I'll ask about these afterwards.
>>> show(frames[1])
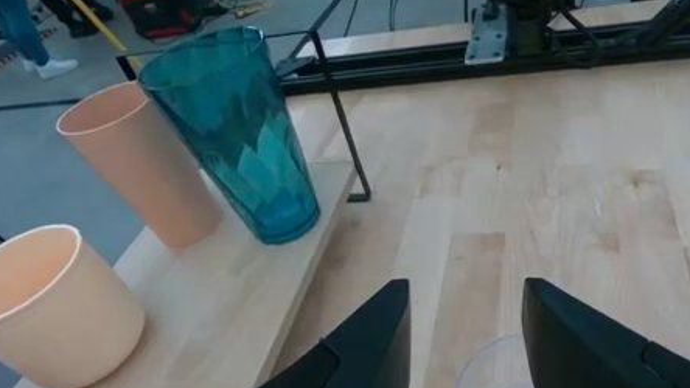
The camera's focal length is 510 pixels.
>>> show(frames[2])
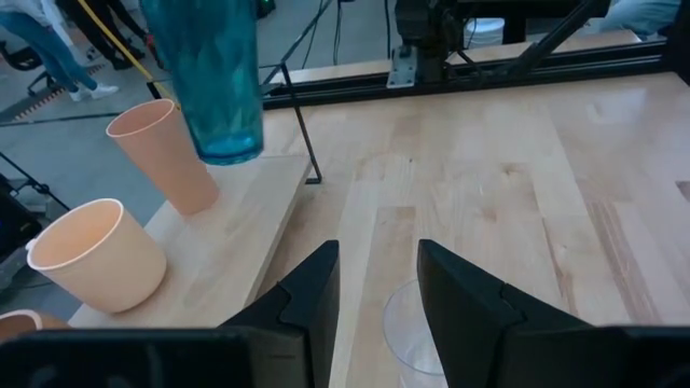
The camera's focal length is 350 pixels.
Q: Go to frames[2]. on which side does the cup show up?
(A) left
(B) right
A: A
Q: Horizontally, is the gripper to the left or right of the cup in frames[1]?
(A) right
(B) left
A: A
